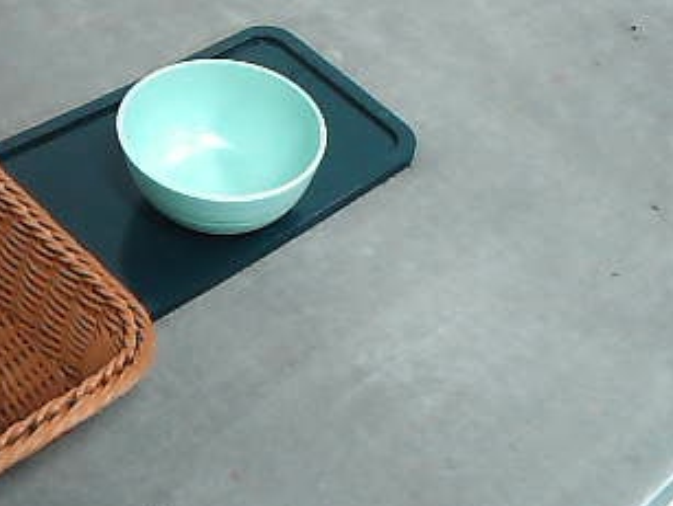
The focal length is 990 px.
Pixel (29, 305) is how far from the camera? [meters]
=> about 0.518 meters
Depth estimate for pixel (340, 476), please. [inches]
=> about 19.8 inches
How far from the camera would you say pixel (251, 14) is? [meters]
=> about 0.755 meters
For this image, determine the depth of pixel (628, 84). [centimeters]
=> about 76.0 centimeters
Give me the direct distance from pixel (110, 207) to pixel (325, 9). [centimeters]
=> about 26.0 centimeters
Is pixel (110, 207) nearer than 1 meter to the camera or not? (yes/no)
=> yes
